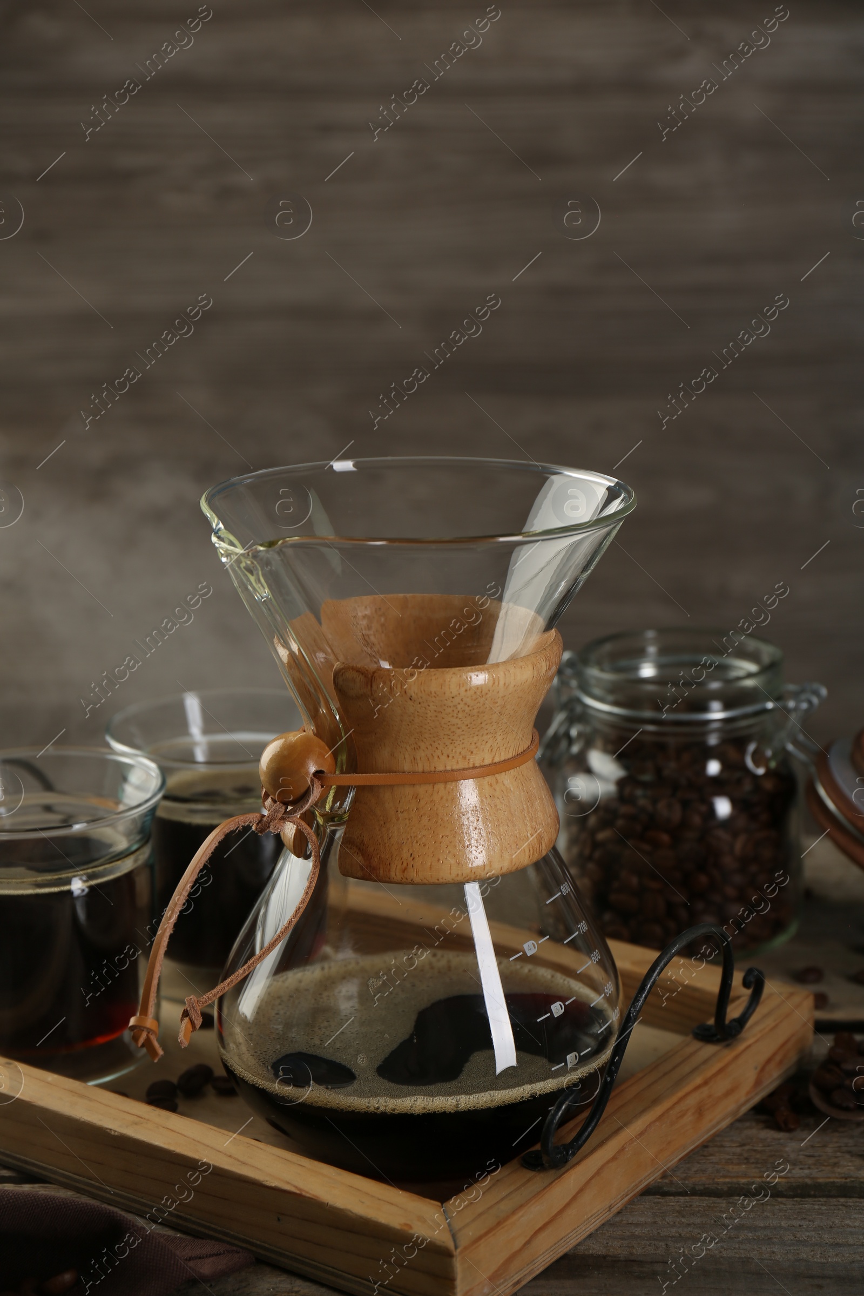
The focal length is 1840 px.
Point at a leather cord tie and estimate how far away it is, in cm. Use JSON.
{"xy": [274, 823], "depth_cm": 50.6}
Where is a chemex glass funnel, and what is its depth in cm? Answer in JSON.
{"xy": [410, 862], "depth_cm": 50.1}
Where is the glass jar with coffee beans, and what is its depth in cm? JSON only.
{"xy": [679, 784], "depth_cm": 67.5}
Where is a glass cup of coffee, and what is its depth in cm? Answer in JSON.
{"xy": [197, 805], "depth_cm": 63.2}
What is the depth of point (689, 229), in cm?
84.1
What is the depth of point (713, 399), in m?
0.86
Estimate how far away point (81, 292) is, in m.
0.87
